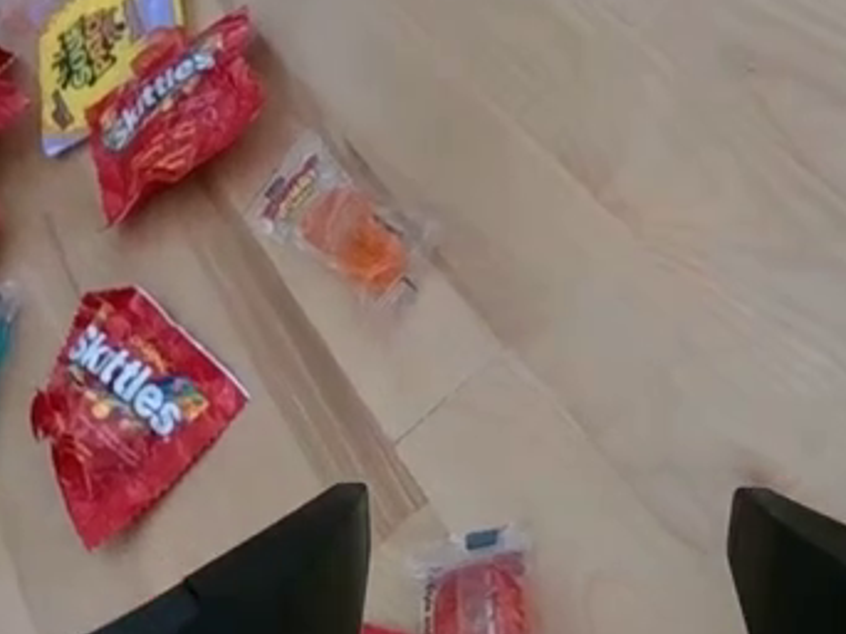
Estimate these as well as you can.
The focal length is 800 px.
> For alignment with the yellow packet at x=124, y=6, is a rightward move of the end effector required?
Nope
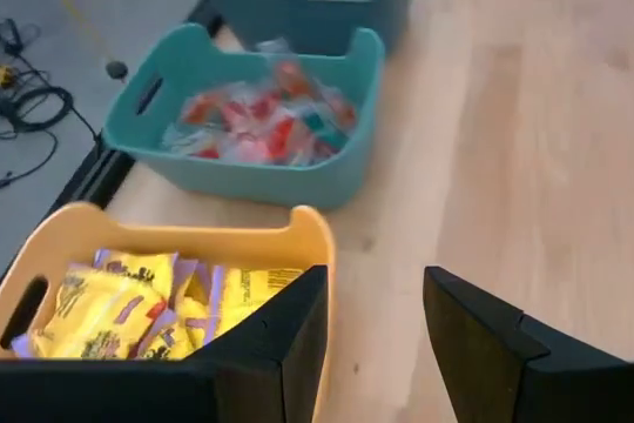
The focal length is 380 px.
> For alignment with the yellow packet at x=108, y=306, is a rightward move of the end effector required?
Nope
